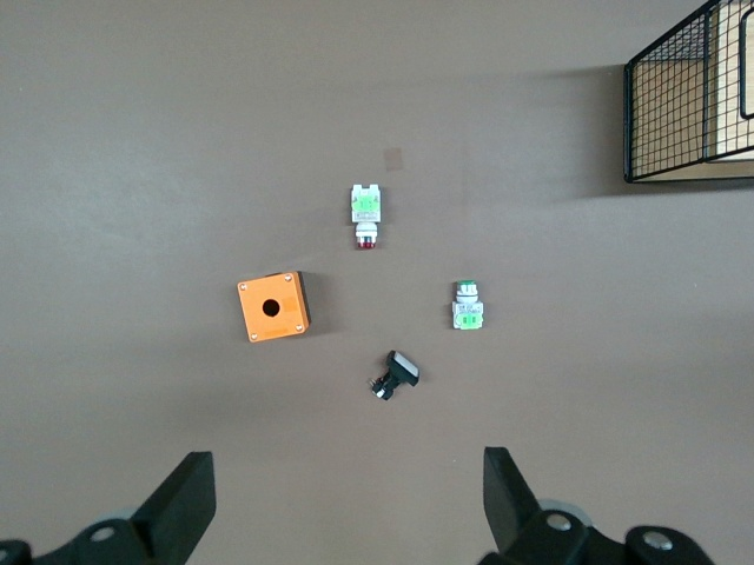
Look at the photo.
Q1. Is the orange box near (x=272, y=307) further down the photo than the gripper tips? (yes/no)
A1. no

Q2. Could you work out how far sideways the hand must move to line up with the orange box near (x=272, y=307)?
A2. left by 0.126 metres

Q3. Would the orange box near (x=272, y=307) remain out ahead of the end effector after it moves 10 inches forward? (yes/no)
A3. yes

